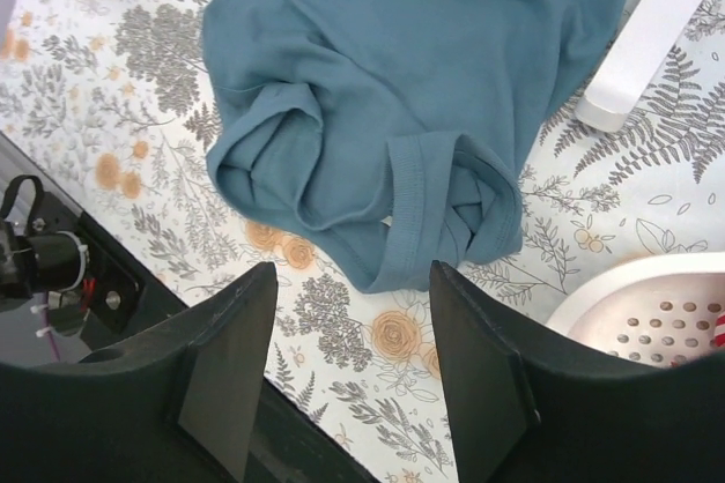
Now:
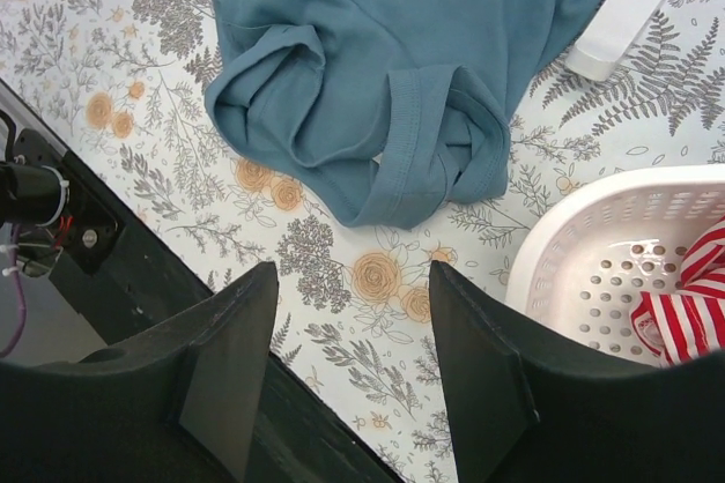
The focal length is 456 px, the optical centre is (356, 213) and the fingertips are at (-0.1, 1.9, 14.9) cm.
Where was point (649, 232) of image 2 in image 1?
[679, 291]
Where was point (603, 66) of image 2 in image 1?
[614, 118]
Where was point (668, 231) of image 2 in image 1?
[700, 287]
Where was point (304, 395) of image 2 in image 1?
[335, 451]
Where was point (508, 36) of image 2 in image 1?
[512, 84]
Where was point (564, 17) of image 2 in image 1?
[571, 61]
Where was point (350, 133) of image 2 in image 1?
[357, 195]
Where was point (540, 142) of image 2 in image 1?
[554, 193]
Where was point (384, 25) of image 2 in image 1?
[380, 78]
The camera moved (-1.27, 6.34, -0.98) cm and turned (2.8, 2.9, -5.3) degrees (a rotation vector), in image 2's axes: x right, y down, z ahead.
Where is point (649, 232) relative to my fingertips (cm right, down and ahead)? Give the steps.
Match in image 1: (679, 291)
Lens distortion: small
With the camera's turn undone = (679, 291) rotated by (-2.8, -2.9, 5.3) degrees = (640, 339)
Shift in y = 339 − 232 = 107 px
Pixels from centre = 339 − 213 = 126 px
Depth = (focal length × move down − pixels from centre × move ahead) ÷ shift = (456 × 6.34 − 126 × (-0.98)) ÷ 107 = (2891.04 − (-123.48)) ÷ 107 = 3014.52 ÷ 107 = 28.2 cm
Right of the camera ≈ 18.4 cm
Down from the camera ≈ 1.2 cm
From the fingertips = (right, down, depth) − fingertips = (18.4, 1.2, 28.2) − (-0.1, 1.9, 14.9) = (18.5, -0.7, 13.3) cm
Between the fingers? no
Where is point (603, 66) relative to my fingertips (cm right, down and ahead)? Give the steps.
Match in image 1: (614, 118)
Lens distortion: small
With the camera's turn undone = (614, 118) rotated by (-2.8, -2.9, 5.3) degrees = (589, 166)
Shift in y = 166 − 66 = 100 px
Pixels from centre = 166 − 213 = -47 px
Depth = (focal length × move down − pixels from centre × move ahead) ÷ shift = (456 × 6.34 − (-47) × (-0.98)) ÷ 100 = (2891.04 − 46.06) ÷ 100 = 2844.98 ÷ 100 = 28.4 cm
Right of the camera ≈ 15.5 cm
Down from the camera ≈ -9.3 cm
From the fingertips = (right, down, depth) − fingertips = (15.5, -9.3, 28.4) − (-0.1, 1.9, 14.9) = (15.6, -11.2, 13.5) cm
Between the fingers? no
